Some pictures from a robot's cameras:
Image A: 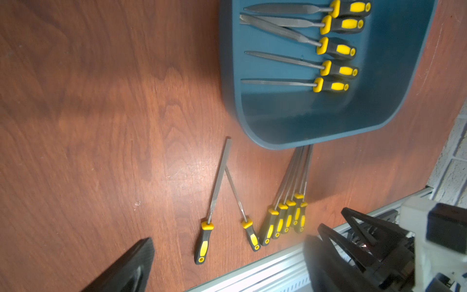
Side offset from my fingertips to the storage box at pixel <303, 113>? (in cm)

10.4 right

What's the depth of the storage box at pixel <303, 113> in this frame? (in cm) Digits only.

23.1

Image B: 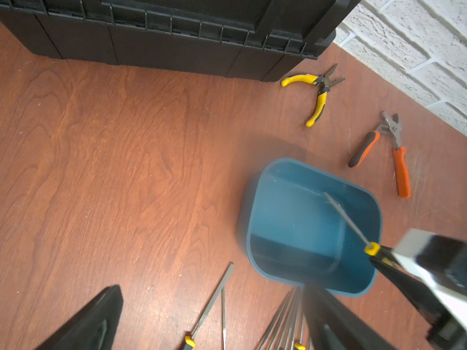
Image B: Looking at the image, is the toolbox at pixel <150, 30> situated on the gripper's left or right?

left

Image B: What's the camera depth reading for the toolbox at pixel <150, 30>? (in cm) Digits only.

21.5

